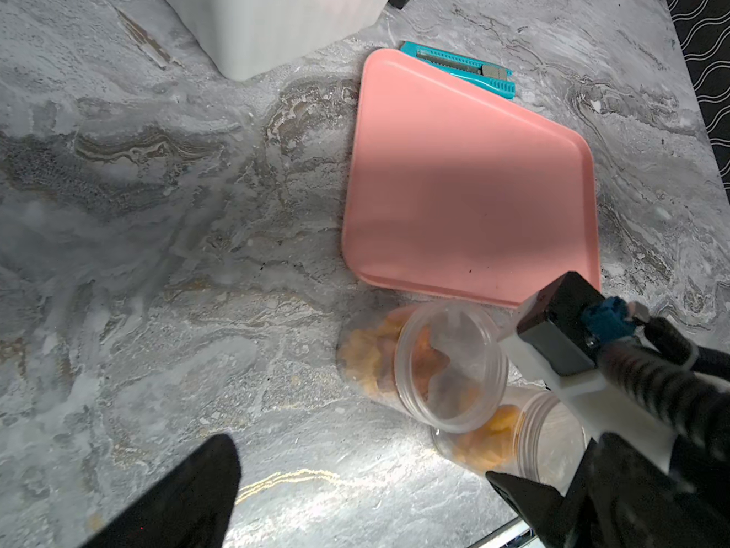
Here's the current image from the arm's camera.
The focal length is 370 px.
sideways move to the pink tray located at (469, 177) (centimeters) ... 5.4 right
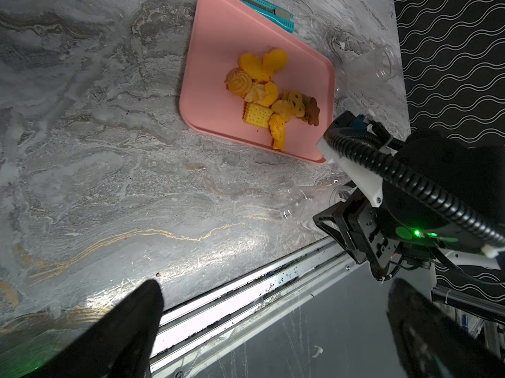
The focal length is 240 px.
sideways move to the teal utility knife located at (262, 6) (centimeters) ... 2.5 left
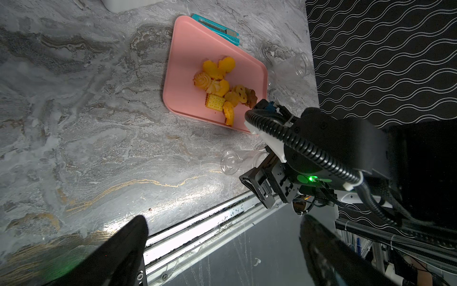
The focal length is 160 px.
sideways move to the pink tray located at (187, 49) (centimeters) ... 8.6 left
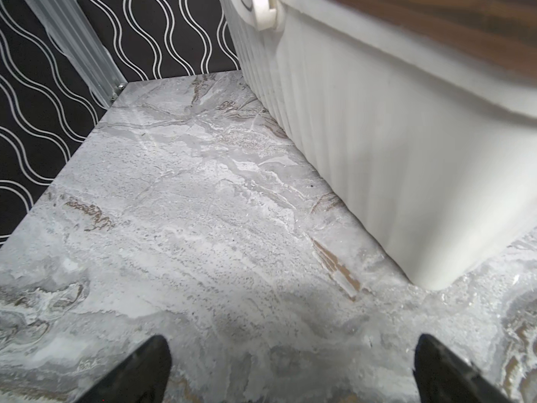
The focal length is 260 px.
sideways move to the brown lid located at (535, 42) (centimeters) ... 5.0 right
